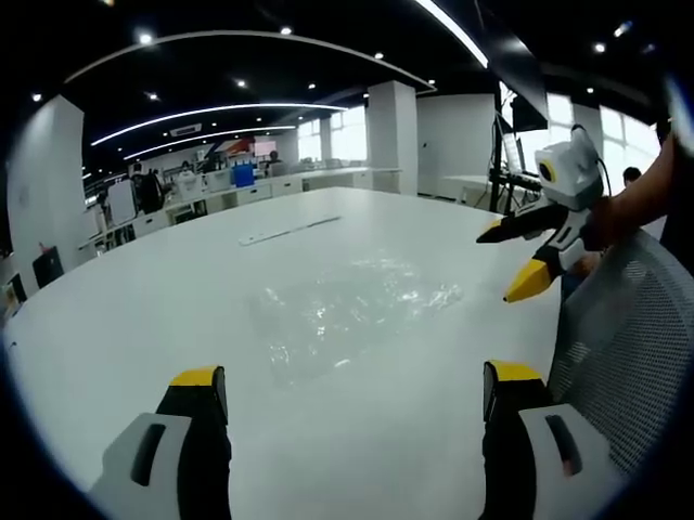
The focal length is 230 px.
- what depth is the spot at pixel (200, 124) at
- about 3.66 meters
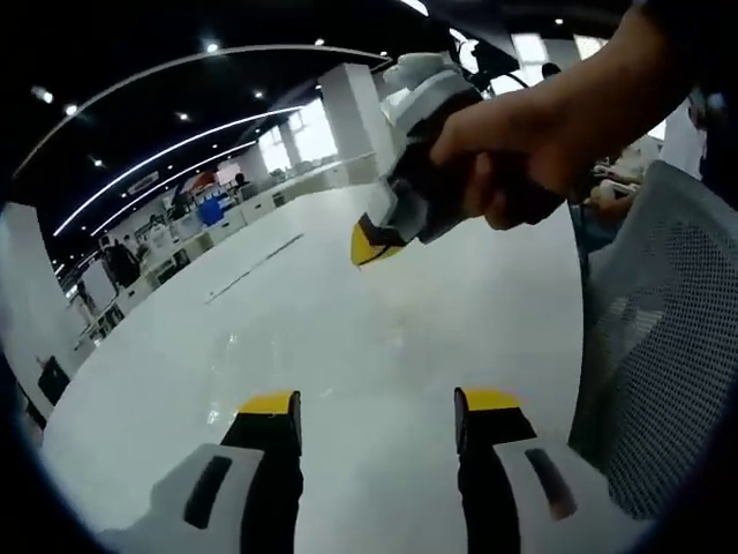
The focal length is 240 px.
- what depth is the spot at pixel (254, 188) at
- about 3.29 meters
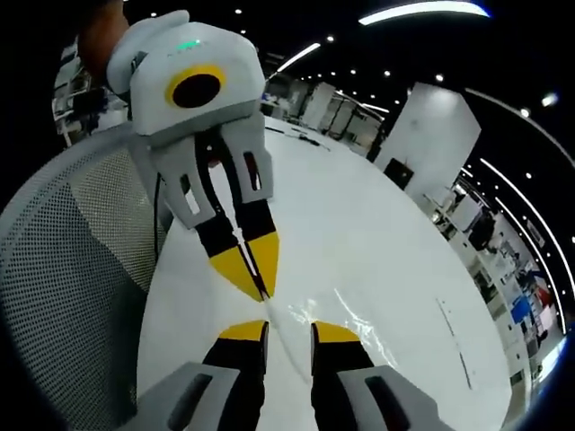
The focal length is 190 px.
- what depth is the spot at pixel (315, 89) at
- about 4.10 meters
